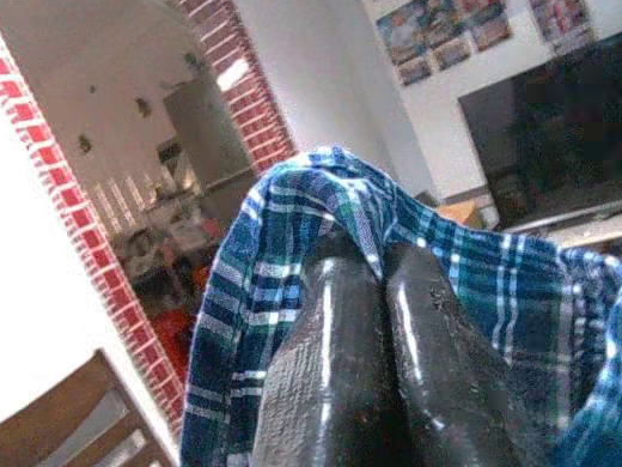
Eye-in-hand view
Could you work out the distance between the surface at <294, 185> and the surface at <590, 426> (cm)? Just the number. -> 9.0
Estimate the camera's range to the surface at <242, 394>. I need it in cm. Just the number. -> 10.4
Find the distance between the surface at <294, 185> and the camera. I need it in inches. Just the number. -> 4.0
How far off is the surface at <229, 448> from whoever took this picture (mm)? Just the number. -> 112
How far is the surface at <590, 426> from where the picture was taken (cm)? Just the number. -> 11.1
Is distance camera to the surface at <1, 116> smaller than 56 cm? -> No
